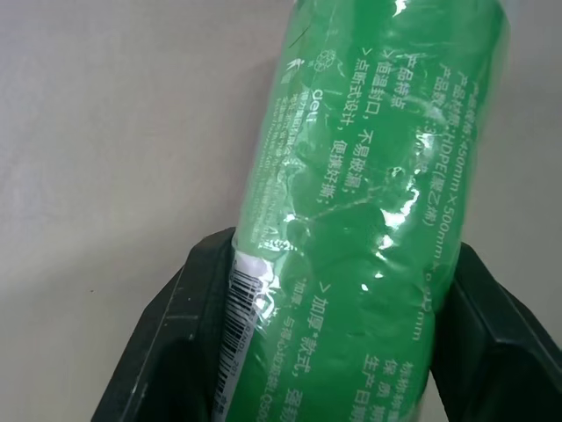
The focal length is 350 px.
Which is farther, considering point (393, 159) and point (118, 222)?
point (118, 222)

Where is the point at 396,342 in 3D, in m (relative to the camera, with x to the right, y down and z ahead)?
(0.021, 0.023, 0.061)

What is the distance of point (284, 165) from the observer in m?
0.069

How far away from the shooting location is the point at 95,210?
103 mm

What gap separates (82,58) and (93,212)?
50 mm

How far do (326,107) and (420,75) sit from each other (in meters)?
0.019

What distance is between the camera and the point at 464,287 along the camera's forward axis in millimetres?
66

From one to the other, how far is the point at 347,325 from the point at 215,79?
82 millimetres

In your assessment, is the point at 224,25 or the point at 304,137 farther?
the point at 224,25

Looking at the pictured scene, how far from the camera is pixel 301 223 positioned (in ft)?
0.216

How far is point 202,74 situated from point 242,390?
0.292 feet

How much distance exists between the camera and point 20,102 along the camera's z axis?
106 mm

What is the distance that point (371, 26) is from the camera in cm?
6.7

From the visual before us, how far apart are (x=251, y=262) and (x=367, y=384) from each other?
3.1 cm

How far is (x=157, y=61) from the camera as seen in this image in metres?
0.108

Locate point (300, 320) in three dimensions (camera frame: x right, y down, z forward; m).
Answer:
(0.004, 0.020, 0.063)

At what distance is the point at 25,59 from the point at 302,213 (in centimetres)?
10.6

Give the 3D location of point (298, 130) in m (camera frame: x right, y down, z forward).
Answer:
(0.003, -0.016, 0.069)

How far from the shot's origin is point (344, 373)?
6.1 centimetres

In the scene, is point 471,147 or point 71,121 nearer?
point 471,147

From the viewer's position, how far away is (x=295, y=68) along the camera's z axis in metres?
0.072
